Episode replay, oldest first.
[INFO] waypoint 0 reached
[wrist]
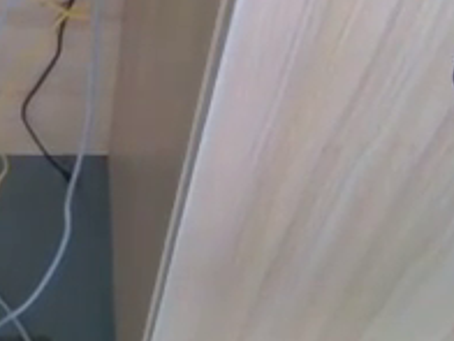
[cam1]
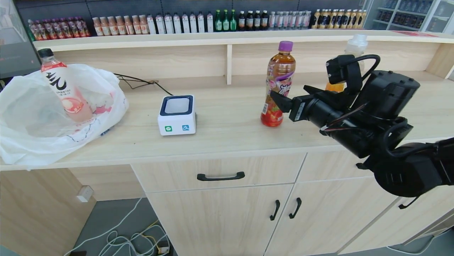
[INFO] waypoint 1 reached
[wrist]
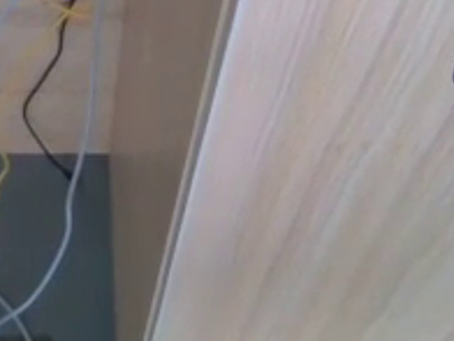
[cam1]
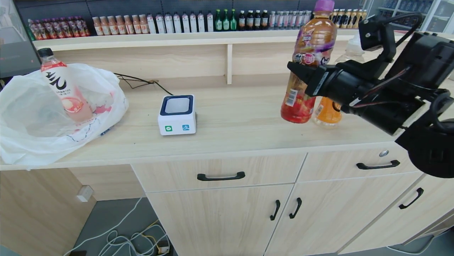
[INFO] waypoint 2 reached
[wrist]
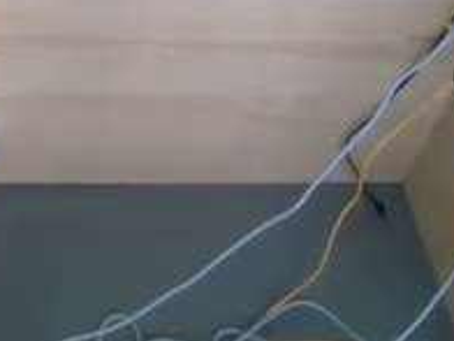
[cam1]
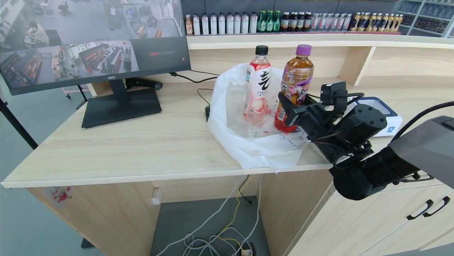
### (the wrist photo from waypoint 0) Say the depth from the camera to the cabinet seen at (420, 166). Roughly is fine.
0.60 m.

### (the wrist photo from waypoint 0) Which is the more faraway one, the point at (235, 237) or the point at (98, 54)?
The point at (98, 54).

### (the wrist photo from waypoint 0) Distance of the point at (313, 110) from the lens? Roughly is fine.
0.53 m.

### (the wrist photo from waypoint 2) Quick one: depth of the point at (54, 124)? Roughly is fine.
1.14 m.

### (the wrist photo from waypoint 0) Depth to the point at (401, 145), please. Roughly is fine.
0.57 m.

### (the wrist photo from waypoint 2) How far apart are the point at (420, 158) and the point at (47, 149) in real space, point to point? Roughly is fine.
0.60 m.

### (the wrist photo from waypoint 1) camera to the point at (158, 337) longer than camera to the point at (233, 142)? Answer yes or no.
Yes.

